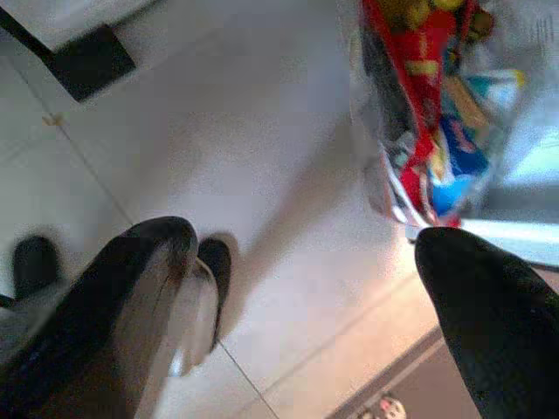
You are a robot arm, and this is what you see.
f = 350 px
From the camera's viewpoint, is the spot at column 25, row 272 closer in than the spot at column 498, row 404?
Nope
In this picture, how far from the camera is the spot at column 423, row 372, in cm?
64.0
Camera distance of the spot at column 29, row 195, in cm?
57.6
